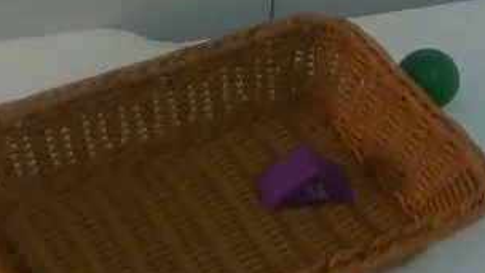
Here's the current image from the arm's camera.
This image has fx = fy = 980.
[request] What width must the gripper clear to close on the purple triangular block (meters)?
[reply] 0.038 m.
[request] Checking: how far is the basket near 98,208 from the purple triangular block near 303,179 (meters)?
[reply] 0.130 m.
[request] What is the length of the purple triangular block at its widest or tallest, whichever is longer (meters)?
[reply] 0.057 m.
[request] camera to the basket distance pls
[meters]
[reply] 0.614 m.
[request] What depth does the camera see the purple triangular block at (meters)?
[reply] 0.610 m.
